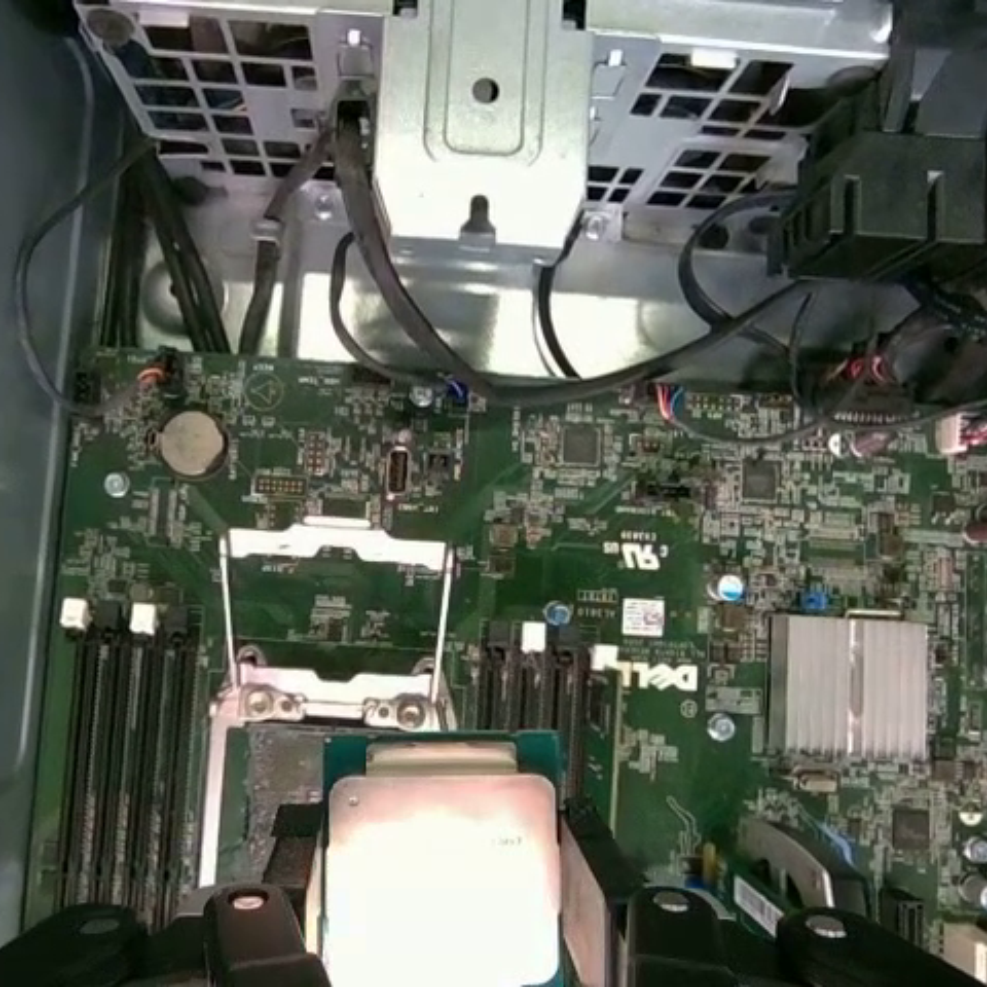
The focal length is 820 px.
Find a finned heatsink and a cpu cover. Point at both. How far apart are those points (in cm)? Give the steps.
Finned heatsink: pixel (850, 685), depth ≈ 24.5 cm
Cpu cover: pixel (340, 601), depth ≈ 25.6 cm
Gap across the image ≈ 15.7 cm
Depth gap = 25.6 − 24.5 = 1.1 cm
Straight-line distance = √(gap across the image² + depth gap²) = √(15.7² + 1.1²) = 15.7 cm
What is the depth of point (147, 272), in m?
0.280
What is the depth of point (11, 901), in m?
0.244
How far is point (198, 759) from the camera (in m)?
0.250
